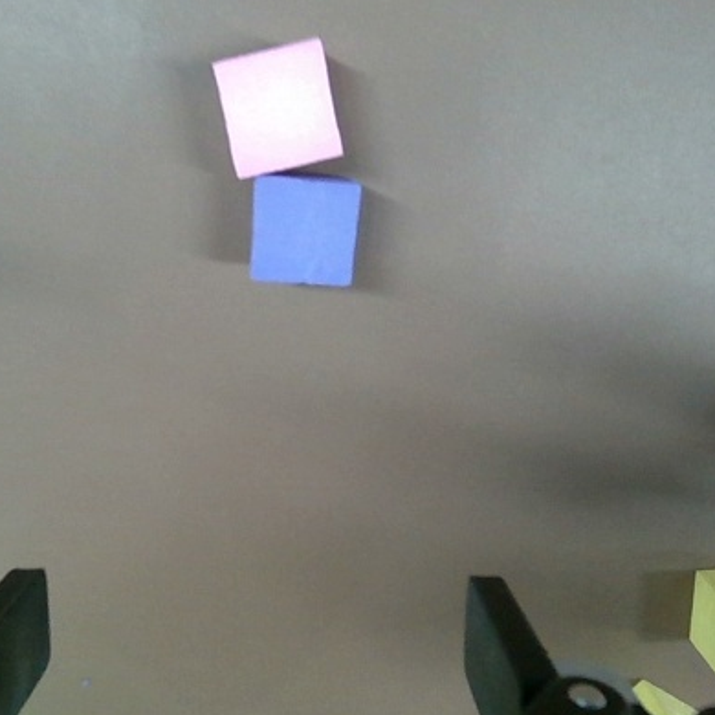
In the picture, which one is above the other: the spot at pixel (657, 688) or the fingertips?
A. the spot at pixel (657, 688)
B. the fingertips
B

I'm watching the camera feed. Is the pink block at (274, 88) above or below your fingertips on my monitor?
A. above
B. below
A

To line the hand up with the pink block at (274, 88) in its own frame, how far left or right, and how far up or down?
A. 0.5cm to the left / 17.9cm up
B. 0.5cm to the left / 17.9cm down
A

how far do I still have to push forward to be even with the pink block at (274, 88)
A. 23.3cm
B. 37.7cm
A

